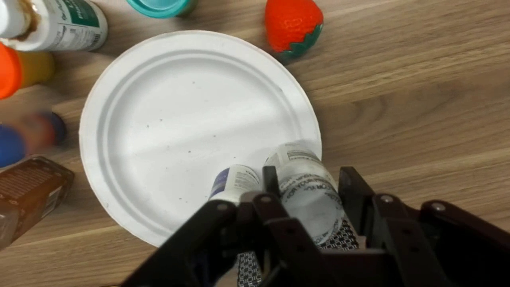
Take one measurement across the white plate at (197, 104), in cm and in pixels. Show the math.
Real span ≈ 20.7 cm
Edges: (88, 178), (286, 69)
Span in the image = √((286 - 88)² + (178 - 69)²) = 226 px
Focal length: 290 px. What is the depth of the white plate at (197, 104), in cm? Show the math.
Depth = focal length × real span / span in the image = 290 × 20.7 / 226 = 26.6 cm
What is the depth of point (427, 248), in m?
0.089
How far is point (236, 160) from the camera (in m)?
0.289
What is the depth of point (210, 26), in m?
0.251
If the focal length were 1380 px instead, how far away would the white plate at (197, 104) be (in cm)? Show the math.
Depth = focal length × real span / span in the image = 1380 × 20.7 / 226 = 126.4 cm
